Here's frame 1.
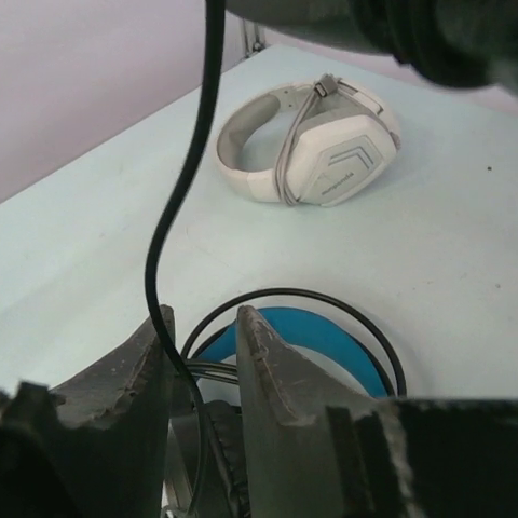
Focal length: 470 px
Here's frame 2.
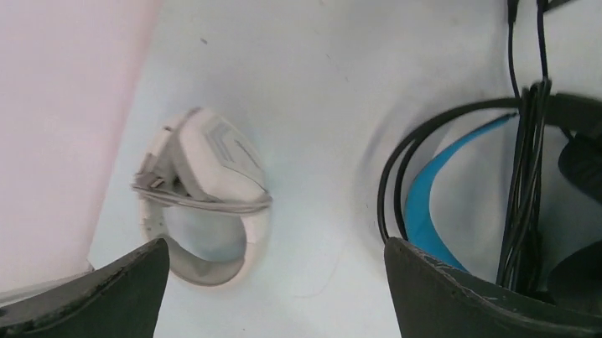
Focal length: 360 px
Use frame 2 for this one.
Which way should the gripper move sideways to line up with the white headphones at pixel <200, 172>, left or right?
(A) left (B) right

(A) left

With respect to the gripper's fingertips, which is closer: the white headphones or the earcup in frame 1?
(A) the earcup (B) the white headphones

(A) the earcup

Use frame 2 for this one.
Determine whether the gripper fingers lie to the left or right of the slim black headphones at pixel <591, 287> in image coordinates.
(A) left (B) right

(A) left

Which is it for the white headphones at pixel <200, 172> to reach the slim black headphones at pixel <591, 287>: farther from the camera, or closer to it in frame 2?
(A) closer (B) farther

(A) closer

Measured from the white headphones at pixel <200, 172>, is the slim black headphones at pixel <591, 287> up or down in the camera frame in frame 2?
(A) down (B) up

(A) down

